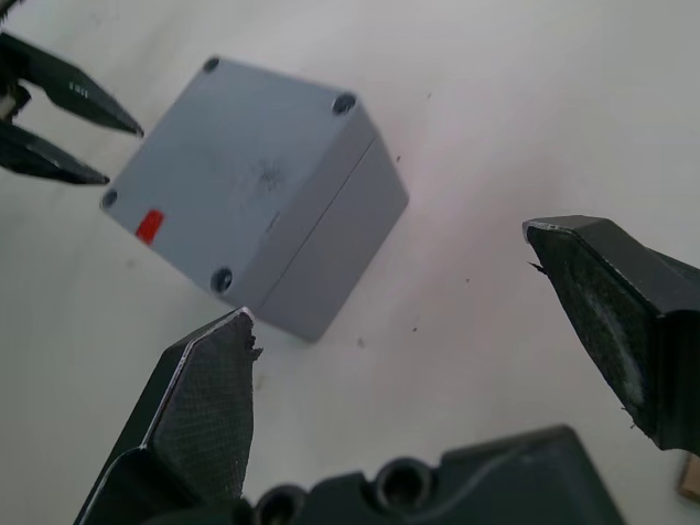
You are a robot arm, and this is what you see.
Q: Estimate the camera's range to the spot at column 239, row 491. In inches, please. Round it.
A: 3 in
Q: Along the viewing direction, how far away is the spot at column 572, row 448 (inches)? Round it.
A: 2 in
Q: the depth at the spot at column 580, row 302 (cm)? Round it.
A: 8 cm
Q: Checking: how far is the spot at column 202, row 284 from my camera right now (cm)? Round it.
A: 13 cm
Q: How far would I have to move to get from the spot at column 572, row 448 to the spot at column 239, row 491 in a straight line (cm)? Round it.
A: 6 cm
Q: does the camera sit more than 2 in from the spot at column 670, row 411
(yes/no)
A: yes
